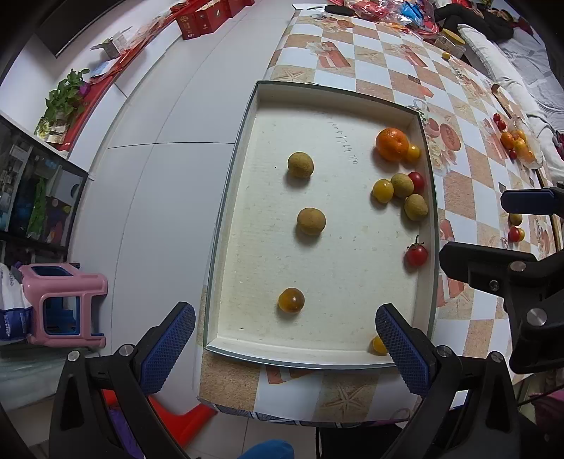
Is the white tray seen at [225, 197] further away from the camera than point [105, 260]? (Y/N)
N
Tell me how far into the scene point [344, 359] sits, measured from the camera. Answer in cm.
The camera is 17.6 centimeters from point [344, 359].
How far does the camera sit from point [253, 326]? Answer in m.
Estimated at 0.196 meters.
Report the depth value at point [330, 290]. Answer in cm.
20.0 centimeters.
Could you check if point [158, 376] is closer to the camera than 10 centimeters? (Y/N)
Y
